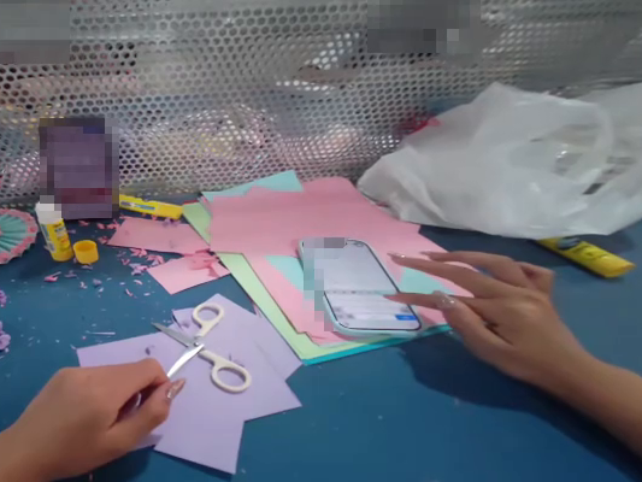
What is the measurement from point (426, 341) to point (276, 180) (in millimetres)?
327

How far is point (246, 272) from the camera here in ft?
1.334

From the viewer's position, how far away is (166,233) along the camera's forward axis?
1.426 ft

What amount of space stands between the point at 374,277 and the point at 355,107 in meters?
0.630

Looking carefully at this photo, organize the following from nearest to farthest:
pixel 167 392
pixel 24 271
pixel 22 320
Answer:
pixel 167 392 → pixel 22 320 → pixel 24 271

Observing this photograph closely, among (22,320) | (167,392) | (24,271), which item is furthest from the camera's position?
(24,271)

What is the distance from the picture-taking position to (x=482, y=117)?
1.713ft

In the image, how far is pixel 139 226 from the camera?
1.441 feet

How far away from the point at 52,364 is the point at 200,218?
0.295 meters

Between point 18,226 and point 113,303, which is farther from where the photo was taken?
point 18,226

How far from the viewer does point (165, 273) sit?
379mm

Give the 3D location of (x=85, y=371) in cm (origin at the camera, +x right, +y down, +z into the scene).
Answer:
(-13.5, 10.8, 19.7)

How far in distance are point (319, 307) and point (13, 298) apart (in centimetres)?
29.8

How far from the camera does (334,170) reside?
2.123ft

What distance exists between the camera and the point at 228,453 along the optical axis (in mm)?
245

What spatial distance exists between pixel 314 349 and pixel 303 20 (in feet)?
4.420

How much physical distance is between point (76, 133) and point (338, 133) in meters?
0.493

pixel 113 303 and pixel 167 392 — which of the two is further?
pixel 113 303

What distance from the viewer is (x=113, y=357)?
27.6 cm

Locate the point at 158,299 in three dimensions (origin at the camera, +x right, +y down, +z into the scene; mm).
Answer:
(-146, 76, 345)

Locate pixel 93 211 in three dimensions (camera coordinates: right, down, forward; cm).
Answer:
(-25.7, -5.0, 40.0)

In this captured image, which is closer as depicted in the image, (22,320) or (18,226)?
(22,320)

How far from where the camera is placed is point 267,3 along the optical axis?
118.2cm
